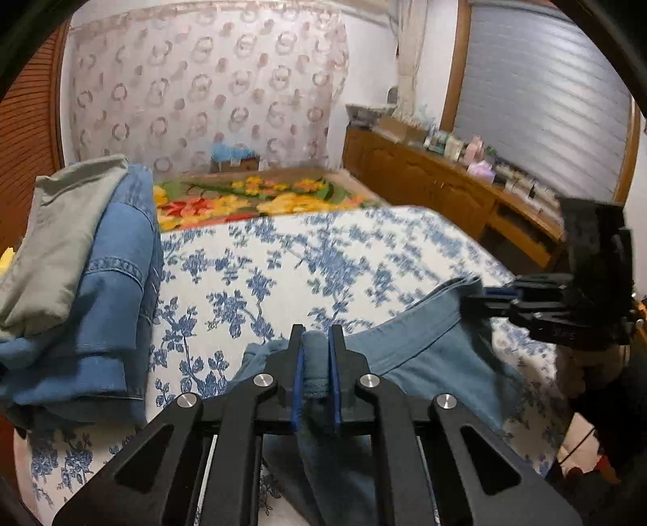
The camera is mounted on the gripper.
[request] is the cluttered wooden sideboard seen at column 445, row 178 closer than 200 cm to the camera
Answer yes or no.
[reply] yes
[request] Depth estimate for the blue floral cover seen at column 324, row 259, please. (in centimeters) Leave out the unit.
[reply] 33.1
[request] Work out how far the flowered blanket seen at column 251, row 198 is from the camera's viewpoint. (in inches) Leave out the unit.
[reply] 42.5
